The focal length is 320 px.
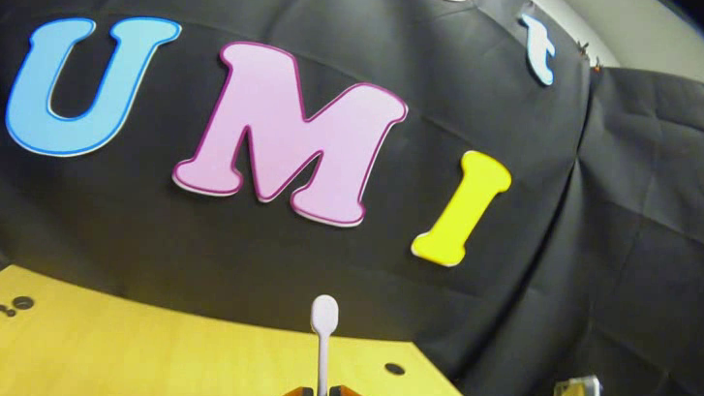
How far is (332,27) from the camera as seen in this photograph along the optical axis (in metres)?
0.499

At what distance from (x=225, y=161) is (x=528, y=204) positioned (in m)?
0.747

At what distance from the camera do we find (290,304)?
604 millimetres

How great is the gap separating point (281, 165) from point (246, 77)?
184 millimetres

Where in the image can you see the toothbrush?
(323, 339)

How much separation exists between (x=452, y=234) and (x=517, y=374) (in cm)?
56.8

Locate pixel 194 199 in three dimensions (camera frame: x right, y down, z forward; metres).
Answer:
(-0.271, -0.006, 0.490)

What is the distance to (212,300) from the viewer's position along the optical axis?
549 mm

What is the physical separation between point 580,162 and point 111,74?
1224mm

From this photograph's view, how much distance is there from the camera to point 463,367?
80.1 cm

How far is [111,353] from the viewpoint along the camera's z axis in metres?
0.336

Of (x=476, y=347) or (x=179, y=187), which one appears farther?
(x=476, y=347)

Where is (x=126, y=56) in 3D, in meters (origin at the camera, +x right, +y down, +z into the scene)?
(-0.357, -0.299, 0.368)

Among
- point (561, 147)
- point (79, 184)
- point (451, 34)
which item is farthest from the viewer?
point (561, 147)

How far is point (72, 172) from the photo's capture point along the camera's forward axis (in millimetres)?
383

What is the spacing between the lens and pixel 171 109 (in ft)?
1.419

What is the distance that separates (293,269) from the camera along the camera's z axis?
1.917 feet

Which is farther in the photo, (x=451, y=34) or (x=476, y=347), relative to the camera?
(x=476, y=347)
